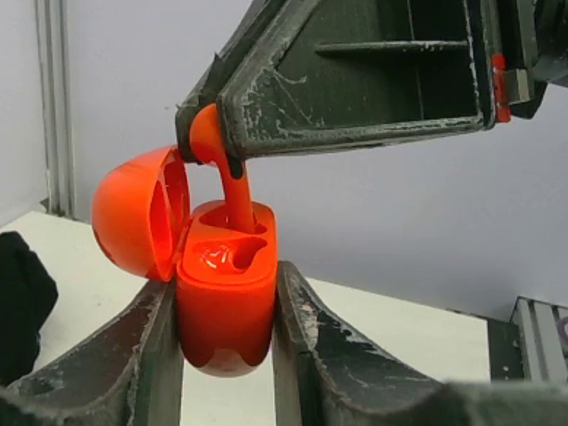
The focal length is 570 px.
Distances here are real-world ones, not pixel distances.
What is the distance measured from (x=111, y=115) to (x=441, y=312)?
567mm

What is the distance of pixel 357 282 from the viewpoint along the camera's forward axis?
2.854 feet

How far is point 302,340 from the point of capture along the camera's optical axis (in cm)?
9.4

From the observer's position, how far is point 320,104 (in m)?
0.14

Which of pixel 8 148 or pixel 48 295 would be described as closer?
pixel 48 295

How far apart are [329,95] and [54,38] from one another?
0.82 meters

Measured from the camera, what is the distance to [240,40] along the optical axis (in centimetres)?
14.7

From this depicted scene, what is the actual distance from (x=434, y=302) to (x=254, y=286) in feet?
2.56

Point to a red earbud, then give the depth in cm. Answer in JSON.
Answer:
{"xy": [229, 183], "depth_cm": 12.8}

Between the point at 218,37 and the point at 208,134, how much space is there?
2.322 ft

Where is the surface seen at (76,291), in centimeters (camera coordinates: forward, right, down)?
(70.8, -26.4, 10.0)

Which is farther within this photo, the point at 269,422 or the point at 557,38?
the point at 269,422

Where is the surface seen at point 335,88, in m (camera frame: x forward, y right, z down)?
(0.145, 0.013, -0.032)

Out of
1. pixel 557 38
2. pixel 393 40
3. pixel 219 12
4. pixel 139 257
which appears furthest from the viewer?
pixel 219 12

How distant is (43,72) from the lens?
86.2cm

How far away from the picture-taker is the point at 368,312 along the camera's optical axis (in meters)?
0.74

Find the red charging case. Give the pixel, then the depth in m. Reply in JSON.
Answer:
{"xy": [228, 304], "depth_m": 0.108}

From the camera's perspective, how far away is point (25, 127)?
85.3 centimetres

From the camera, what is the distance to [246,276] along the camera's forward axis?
11.0 centimetres
